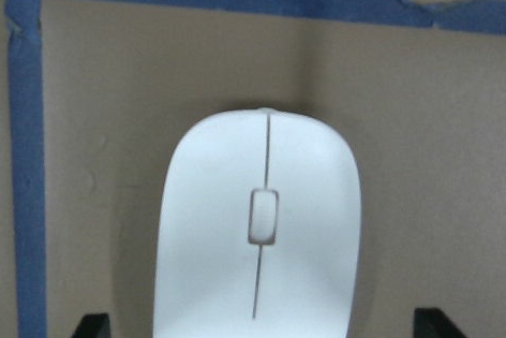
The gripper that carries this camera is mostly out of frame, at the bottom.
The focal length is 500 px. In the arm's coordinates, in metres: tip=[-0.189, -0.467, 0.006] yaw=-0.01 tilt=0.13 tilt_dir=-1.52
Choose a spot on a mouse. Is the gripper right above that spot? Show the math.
Mouse: pixel (256, 263)
Going straight down, the gripper lands at: (258, 322)
Offset right in the image ≈ -0.001 m
Offset up in the image ≈ 0.026 m
Image right, in the arm's axes = (cos(yaw), sin(yaw)) = (cos(-0.01), sin(-0.01)) = (1.000, -0.010)
Image up, in the arm's axes = (-sin(yaw), cos(yaw)) = (0.010, 1.000)
Move = offset right × image right + offset up × image up = -0.001 × (1.000, -0.010) + 0.026 × (0.010, 1.000) = (-0.001, 0.026) m
New position = tip + move = (-0.189, -0.467) + (-0.001, 0.026) = (-0.190, -0.441) m
Distance to move = √((-0.001)² + 0.026²) = 0.026 m
Lined up (within 0.02 m)? 0.026 ≥ 0.02, so no
